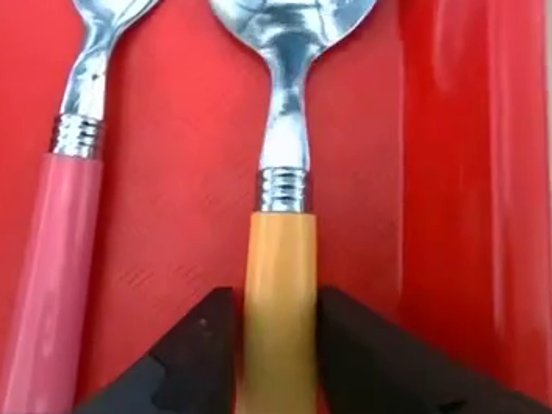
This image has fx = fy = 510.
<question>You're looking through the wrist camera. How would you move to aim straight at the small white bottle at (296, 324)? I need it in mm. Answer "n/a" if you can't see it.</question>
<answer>n/a</answer>
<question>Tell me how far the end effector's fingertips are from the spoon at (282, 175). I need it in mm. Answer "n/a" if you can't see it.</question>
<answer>Approximately 30 mm</answer>
